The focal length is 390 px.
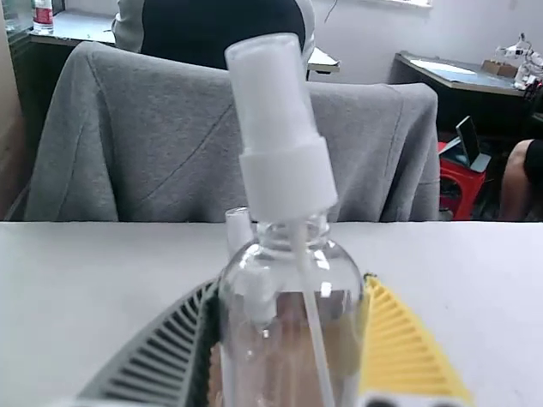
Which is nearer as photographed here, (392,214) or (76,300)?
(76,300)

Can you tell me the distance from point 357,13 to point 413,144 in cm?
194.6

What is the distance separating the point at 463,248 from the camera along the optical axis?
19.13 inches

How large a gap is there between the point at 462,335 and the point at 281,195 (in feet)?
1.17

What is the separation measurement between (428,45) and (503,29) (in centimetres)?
45.1

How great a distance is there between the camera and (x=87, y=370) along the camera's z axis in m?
0.32

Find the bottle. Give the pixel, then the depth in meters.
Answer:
[288,333], 0.099 meters

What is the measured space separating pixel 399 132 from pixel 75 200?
0.41 m

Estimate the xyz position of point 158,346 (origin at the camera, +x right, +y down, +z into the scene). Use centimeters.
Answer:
(-2.6, 3.3, 8.9)

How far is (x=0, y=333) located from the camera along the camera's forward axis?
337 millimetres

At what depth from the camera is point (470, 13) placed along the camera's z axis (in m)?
2.21

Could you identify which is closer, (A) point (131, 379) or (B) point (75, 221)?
(A) point (131, 379)

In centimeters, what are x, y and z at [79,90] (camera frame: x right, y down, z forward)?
(-20.8, -12.2, 42.1)

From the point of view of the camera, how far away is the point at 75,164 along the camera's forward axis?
45.6 centimetres

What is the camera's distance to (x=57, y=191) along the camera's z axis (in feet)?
1.55

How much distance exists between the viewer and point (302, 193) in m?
0.09

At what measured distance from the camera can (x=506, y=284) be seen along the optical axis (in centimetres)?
43.6

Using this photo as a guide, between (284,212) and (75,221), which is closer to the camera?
(284,212)
